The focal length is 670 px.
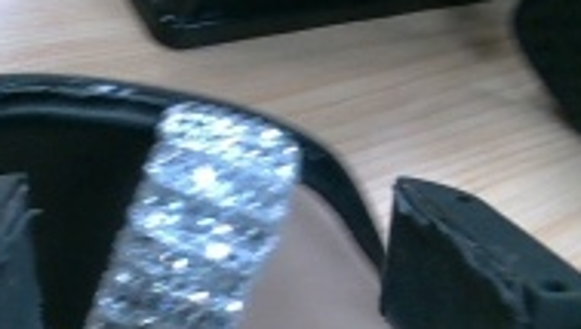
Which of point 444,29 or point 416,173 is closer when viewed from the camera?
point 416,173

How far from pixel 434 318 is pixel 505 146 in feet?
0.850

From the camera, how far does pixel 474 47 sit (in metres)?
0.386

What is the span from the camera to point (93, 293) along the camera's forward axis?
0.160 metres

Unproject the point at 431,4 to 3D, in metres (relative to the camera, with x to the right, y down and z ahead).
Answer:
(0.073, -0.085, 0.390)

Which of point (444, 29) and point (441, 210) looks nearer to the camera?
point (441, 210)

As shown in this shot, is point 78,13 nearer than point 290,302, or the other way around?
point 290,302

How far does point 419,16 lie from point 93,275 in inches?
10.80

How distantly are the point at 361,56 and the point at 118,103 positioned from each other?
21.9 cm

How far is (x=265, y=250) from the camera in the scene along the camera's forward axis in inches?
5.27

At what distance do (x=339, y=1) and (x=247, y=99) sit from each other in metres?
0.085

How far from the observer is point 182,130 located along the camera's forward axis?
136 millimetres

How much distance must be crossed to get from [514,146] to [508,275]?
27.5 cm

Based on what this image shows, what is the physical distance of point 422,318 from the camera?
0.102 metres

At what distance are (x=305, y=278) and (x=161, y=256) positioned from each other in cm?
5.9

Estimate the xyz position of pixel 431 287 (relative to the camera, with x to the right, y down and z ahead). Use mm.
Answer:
(20, 18, 99)

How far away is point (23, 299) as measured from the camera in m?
0.091

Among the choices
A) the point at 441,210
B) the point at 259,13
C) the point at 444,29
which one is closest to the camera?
the point at 441,210

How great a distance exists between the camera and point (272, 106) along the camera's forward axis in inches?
11.80

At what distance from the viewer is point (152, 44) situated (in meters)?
0.295

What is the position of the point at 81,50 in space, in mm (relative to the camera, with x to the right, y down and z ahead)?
(-88, -48, 277)

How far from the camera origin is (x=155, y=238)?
13.0cm

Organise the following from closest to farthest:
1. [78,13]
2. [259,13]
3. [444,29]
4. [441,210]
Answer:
[441,210] < [78,13] < [259,13] < [444,29]
